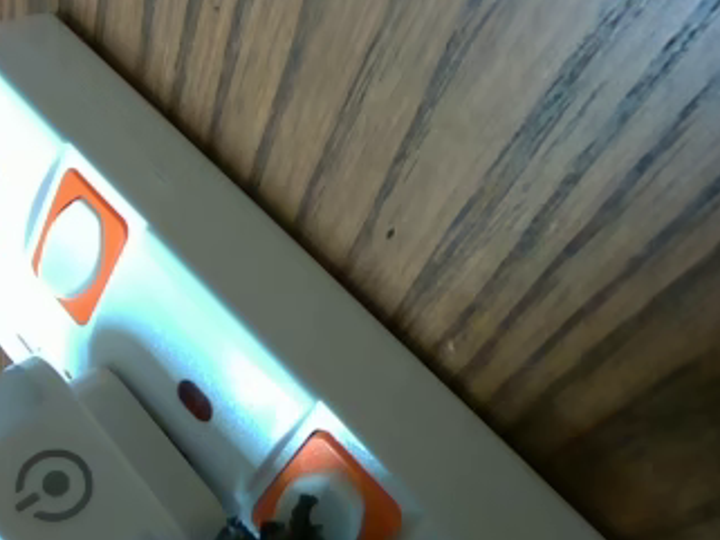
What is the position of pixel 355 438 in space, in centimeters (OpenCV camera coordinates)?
(-0.1, 2.2, 9.4)

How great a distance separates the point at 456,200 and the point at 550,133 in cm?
1.5

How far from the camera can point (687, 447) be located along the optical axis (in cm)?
8.4

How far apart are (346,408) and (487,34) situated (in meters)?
0.05

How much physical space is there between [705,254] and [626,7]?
0.080 feet

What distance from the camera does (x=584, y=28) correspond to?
0.07 meters

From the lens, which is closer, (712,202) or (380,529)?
(712,202)

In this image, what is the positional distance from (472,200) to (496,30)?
20 mm

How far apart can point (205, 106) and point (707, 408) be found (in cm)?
8.0

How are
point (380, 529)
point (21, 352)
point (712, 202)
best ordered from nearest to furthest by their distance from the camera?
point (712, 202) → point (380, 529) → point (21, 352)

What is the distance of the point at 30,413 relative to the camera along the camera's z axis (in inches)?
3.68

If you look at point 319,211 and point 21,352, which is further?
point 21,352

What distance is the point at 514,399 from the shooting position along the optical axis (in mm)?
98

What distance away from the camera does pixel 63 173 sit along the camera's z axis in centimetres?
11.0

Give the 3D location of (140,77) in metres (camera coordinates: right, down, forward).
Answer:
(-0.037, -0.032, 0.120)

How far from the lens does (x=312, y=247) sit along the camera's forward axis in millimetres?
111

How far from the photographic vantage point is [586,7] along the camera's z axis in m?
0.07

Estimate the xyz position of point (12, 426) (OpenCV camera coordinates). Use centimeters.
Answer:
(-4.6, 2.1, 9.1)

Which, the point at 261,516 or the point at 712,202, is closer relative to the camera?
the point at 712,202

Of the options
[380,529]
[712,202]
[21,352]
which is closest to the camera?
[712,202]

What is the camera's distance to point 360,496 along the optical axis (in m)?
0.09

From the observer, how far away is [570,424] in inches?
3.69

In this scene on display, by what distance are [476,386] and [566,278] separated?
0.92 inches
